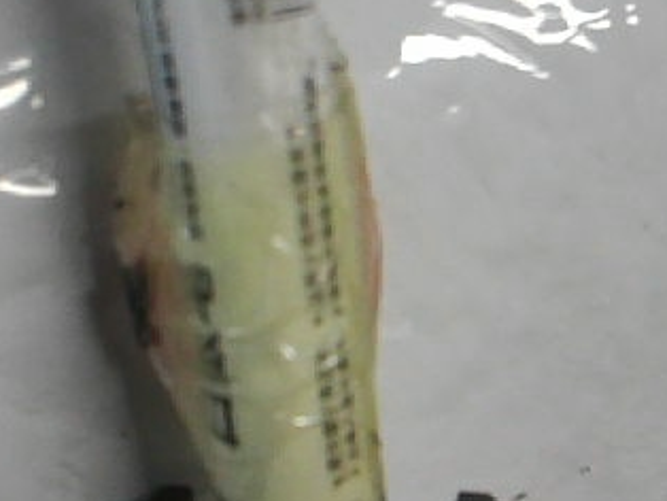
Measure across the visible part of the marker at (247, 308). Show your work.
Actual size: about 2.1 cm
Opposite edges: (134, 312), (376, 305)
Apparent size = sqrt((376 - 134)^2 + (312 - 305)^2) = 242 px
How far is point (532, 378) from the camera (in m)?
0.141
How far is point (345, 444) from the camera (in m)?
0.092
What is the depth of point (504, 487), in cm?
14.4
